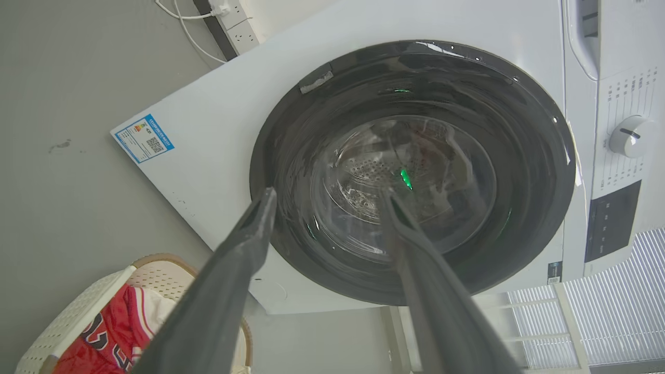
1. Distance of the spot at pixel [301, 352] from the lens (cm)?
80.5 centimetres
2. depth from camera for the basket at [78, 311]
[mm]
305 millimetres
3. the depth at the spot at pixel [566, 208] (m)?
0.379 metres
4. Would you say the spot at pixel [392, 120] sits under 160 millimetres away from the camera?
no
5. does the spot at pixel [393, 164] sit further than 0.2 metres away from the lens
yes
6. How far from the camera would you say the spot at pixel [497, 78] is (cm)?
30.5 centimetres
